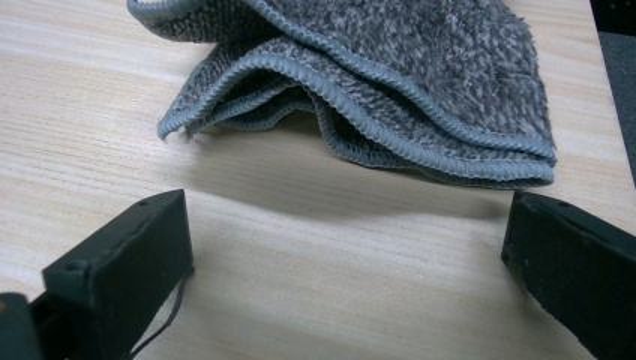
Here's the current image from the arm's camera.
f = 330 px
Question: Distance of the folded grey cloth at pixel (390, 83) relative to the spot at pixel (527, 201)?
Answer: about 45 mm

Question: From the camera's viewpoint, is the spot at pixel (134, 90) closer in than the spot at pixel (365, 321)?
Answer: no

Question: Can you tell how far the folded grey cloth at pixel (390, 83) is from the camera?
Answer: about 87 mm

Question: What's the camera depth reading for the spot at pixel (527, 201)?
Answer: about 79 mm

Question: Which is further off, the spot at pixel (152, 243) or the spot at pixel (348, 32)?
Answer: the spot at pixel (348, 32)

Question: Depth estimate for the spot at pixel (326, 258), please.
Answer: about 97 mm

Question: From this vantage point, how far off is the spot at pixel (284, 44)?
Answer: about 84 mm

